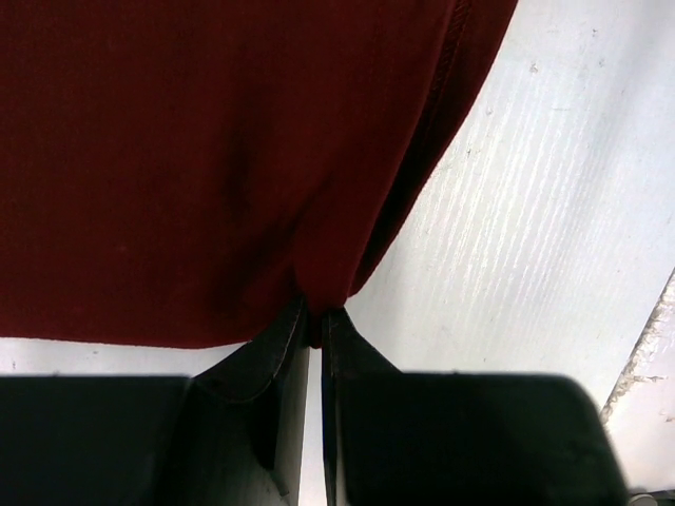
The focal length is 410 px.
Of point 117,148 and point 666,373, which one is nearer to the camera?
point 117,148

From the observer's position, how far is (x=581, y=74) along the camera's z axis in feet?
0.484

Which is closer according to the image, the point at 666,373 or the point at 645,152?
the point at 645,152

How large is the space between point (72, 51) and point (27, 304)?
81 mm

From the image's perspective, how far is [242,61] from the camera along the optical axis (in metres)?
0.121

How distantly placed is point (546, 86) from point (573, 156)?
0.099 feet

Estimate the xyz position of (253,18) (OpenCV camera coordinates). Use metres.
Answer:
(-0.023, -0.069, 0.117)

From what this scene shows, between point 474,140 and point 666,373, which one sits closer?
point 474,140

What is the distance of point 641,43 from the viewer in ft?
0.486

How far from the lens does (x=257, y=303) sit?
0.150 metres

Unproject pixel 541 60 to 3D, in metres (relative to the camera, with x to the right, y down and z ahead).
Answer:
(0.073, -0.070, 0.143)

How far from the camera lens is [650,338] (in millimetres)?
204

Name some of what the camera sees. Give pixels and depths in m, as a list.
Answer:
- maroon cloth (158, 158): 0.128 m

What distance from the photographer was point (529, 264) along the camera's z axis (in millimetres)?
172

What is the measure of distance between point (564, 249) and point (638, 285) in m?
0.050

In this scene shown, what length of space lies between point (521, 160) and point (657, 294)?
10.8 centimetres

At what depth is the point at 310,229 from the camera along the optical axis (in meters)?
0.140

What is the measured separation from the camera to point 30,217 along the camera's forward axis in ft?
0.414
